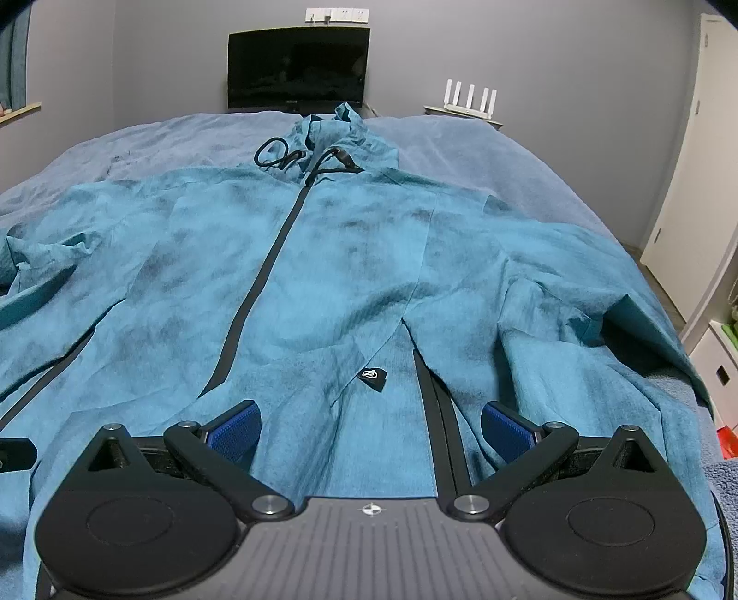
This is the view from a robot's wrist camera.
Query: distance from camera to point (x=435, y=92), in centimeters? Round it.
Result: 169 cm.
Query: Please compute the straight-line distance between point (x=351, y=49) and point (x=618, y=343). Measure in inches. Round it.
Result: 81 in.
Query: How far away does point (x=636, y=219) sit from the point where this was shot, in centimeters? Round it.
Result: 203 cm.
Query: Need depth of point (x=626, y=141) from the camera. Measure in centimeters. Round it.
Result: 167 cm.
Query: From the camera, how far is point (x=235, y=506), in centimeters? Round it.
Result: 6 cm.
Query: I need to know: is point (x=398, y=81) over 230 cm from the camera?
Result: No.
